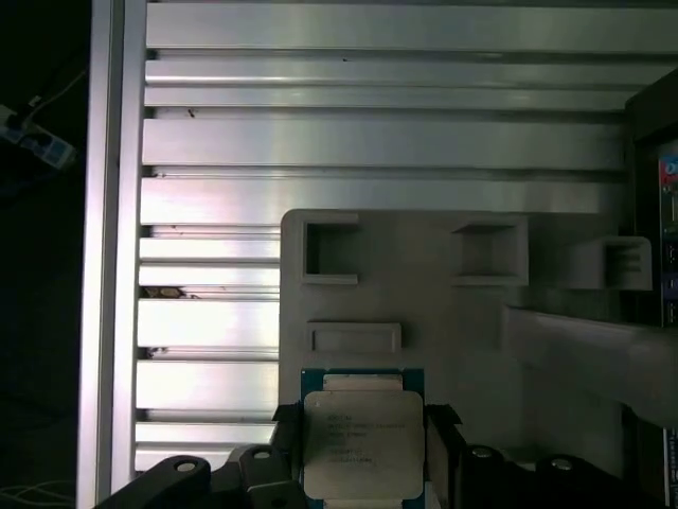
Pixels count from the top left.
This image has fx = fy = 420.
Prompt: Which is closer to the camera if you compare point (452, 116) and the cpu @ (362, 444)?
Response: cpu @ (362, 444)

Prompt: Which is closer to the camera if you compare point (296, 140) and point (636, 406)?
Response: point (636, 406)

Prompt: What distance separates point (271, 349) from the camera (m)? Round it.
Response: 0.27

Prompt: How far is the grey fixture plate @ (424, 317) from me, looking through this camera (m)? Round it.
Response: 0.27

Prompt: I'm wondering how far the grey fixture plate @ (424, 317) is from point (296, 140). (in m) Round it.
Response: 0.14

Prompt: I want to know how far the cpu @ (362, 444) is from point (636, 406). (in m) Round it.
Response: 0.09

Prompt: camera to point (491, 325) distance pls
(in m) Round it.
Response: 0.27

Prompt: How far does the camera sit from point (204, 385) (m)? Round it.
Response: 0.27

